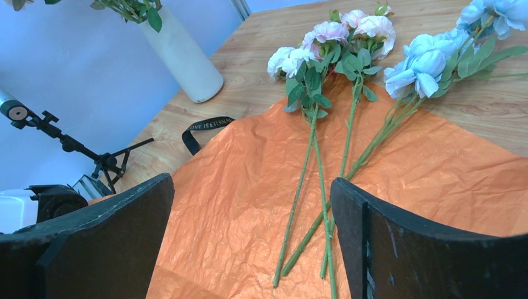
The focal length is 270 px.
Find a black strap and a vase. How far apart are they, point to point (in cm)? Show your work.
Black strap: pixel (215, 123), depth ≈ 56.7 cm
Vase: pixel (197, 75), depth ≈ 61.0 cm
Offset in the image plane ≈ 12.4 cm
Depth offset = 61.0 − 56.7 = 4.3 cm
Straight-line distance = √(offset in the image plane² + depth offset²) = √(12.4² + 4.3²) = 13.1 cm
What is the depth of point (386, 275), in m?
0.080
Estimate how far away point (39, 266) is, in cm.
6.1
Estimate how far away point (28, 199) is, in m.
0.373
